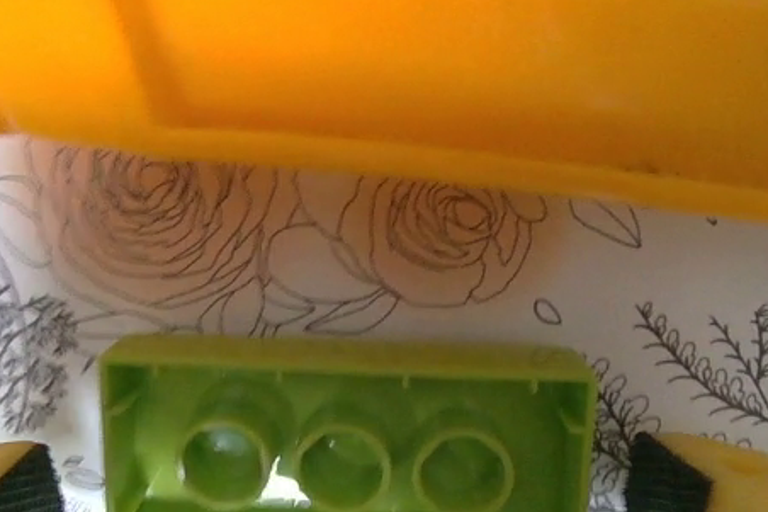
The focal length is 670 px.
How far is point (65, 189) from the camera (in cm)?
9.7
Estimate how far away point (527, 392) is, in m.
0.09
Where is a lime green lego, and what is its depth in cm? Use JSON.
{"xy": [289, 458], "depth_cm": 9.3}
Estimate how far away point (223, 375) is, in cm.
9.3
